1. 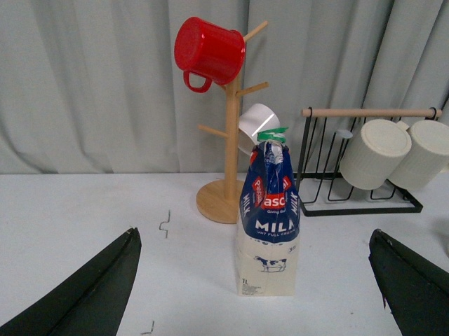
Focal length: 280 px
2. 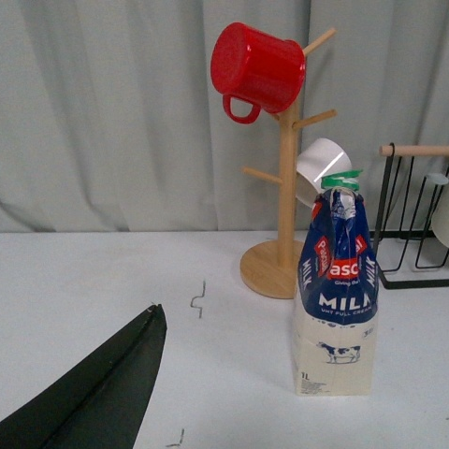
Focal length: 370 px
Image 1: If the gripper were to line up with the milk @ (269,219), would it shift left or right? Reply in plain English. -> My answer: right.
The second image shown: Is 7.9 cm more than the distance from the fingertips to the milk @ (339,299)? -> No
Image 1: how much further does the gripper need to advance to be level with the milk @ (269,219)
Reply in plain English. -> About 14.0 cm, forward only.
